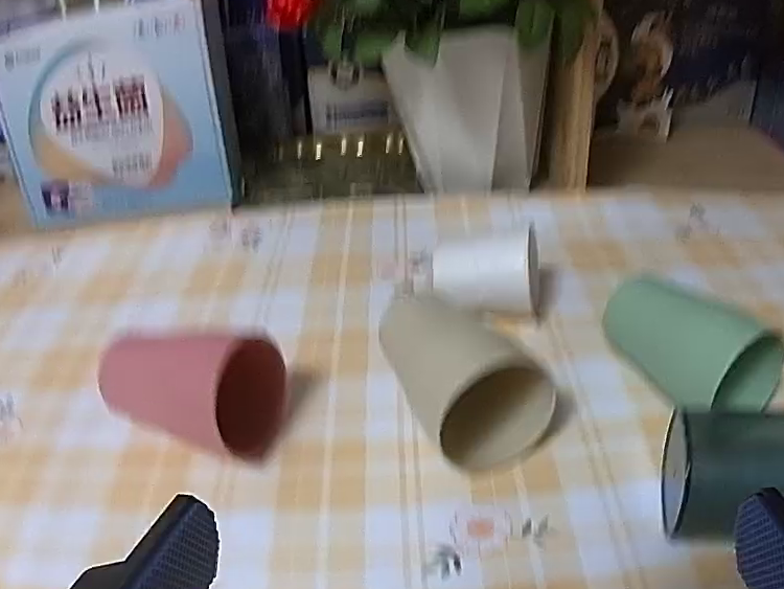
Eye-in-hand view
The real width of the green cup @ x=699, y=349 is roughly 6.5 centimeters.
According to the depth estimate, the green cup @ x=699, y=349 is 33.8 centimeters from the camera.
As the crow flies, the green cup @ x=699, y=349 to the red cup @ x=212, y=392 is 25.8 centimeters.
